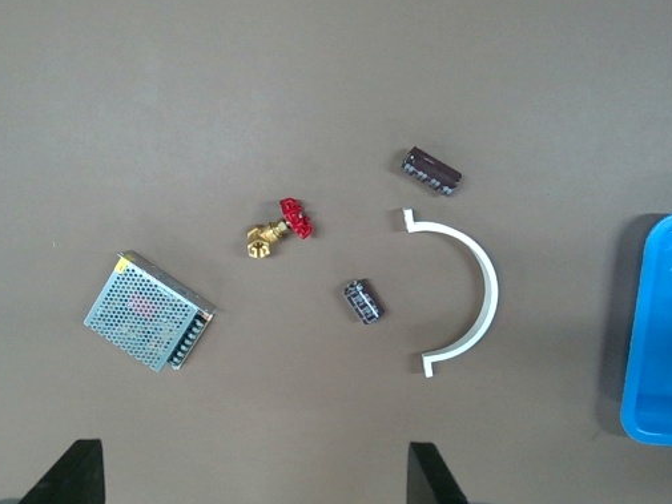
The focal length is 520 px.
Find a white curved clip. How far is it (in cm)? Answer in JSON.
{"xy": [414, 226], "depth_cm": 57.1}
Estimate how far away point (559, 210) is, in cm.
57.6
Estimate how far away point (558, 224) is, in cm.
57.8
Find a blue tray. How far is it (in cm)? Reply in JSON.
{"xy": [666, 392], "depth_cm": 59.8}
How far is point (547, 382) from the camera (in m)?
0.61
